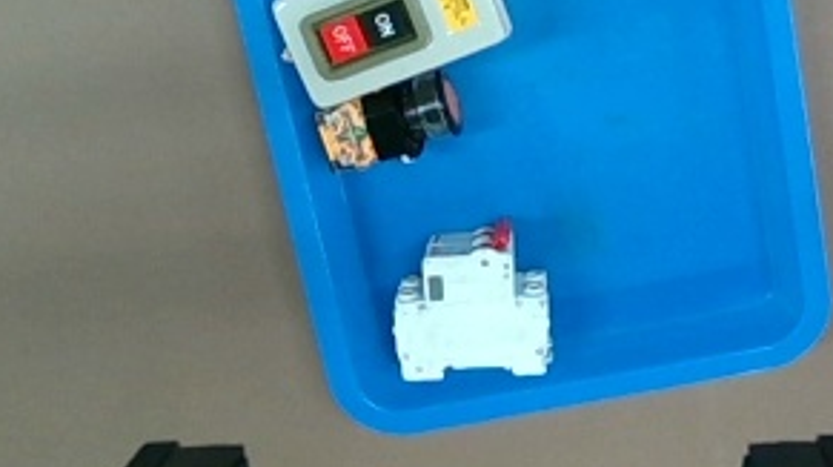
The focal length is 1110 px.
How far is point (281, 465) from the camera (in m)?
0.613
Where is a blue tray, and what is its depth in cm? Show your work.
Pixel: (636, 138)
Edges: (268, 125), (792, 28)
Size in the image = √((792 − 268)² + (125 − 28)²) = 533 px
Physical size ≈ 25.9 cm
Depth = focal length × physical size ÷ size in the image = 1110 × 25.9 ÷ 533 = 53.9 cm
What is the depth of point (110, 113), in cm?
56.8
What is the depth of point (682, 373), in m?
0.577
